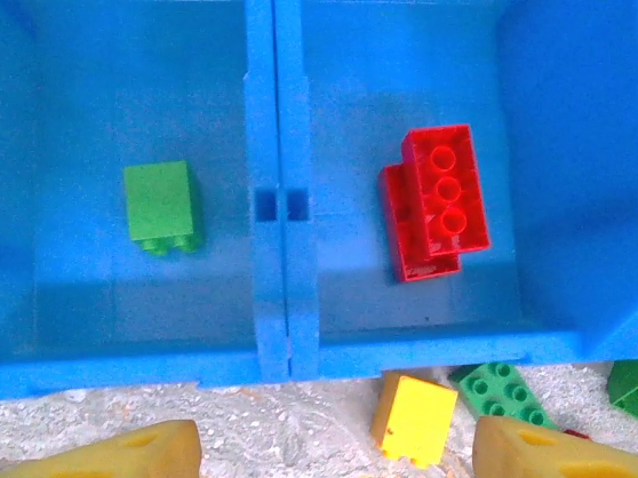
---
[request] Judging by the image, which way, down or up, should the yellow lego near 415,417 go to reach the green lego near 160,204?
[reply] up
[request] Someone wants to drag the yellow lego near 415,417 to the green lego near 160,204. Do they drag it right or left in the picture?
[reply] left
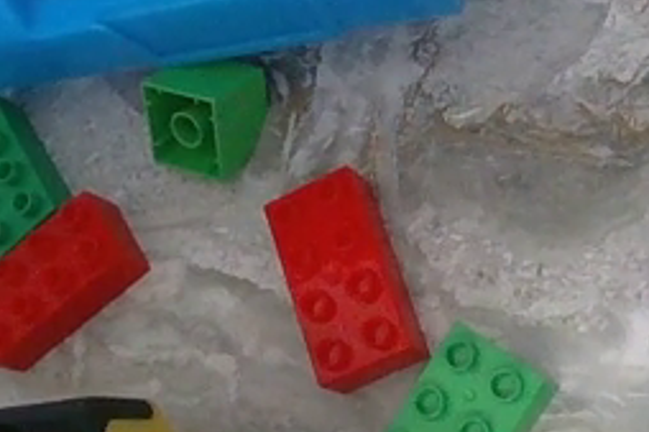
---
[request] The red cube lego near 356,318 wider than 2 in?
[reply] no
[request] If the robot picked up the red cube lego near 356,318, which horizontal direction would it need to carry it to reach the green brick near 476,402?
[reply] right
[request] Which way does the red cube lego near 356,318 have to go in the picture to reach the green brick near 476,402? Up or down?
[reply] down
